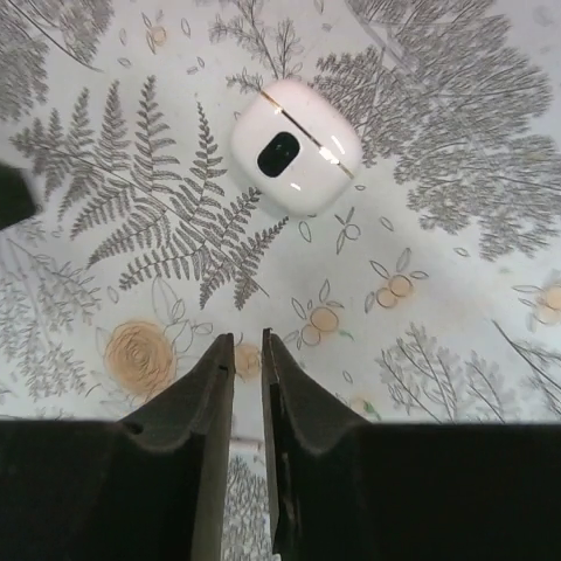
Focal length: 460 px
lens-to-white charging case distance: 18.3cm
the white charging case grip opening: 5.2cm
